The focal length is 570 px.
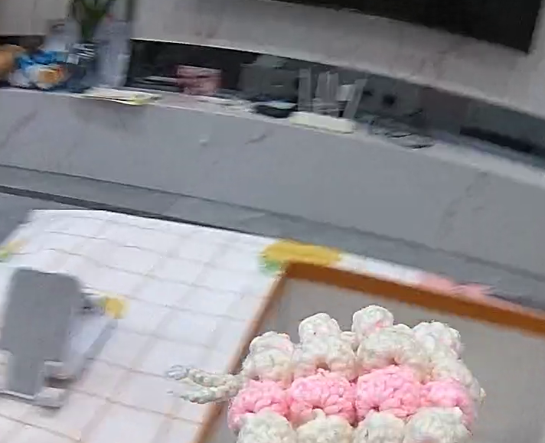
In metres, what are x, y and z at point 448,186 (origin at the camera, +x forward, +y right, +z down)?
(1.671, 0.524, -0.116)

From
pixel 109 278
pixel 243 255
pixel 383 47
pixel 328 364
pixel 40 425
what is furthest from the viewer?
pixel 383 47

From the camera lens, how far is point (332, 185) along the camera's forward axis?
5.782ft

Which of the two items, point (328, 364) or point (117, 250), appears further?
point (117, 250)

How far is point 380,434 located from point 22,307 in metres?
0.320

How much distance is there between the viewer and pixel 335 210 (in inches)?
70.29

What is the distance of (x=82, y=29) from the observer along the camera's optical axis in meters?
1.910

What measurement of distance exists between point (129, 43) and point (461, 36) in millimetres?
1158

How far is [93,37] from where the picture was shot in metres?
1.945

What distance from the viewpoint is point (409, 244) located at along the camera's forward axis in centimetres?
174.8

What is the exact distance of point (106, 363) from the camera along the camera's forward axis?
0.409 meters

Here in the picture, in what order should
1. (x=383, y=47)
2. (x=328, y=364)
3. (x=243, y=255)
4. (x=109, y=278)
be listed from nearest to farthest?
(x=328, y=364) < (x=109, y=278) < (x=243, y=255) < (x=383, y=47)

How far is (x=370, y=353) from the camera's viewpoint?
0.144m

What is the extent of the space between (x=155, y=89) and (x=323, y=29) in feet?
2.074

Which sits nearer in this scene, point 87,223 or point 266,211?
point 87,223

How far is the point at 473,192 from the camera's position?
165.9 centimetres

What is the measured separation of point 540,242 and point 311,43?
3.274 ft

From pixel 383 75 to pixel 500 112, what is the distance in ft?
1.350

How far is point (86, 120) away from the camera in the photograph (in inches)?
74.44

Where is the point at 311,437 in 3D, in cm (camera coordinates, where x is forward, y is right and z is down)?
(12.1, 0.8, 4.8)

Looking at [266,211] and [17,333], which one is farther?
[266,211]

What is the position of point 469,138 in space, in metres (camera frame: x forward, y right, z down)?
(1.866, 0.661, -0.302)

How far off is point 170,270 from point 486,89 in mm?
1560
